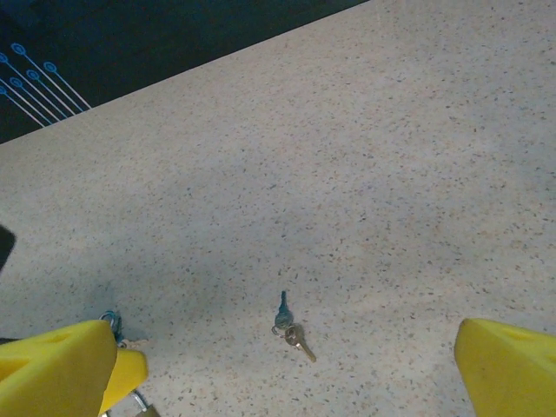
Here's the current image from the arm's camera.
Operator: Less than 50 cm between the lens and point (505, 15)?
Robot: Yes
